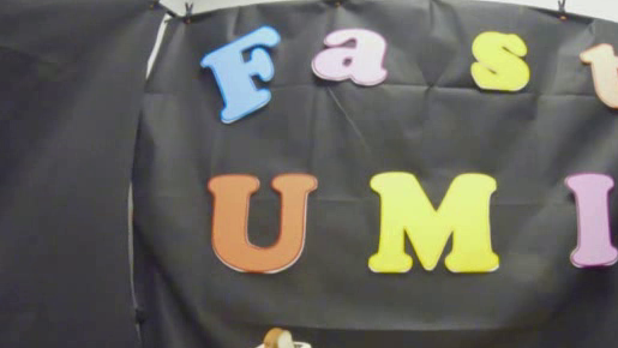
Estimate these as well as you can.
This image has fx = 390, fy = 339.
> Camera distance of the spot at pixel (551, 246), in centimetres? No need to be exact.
about 89 cm
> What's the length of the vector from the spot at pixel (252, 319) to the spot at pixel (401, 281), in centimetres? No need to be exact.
about 42 cm
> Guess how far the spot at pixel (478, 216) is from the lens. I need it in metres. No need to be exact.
about 0.97 m
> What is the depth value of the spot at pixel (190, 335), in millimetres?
about 1026 mm
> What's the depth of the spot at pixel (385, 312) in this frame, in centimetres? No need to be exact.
about 92 cm
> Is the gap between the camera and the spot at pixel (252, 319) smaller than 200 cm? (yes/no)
yes
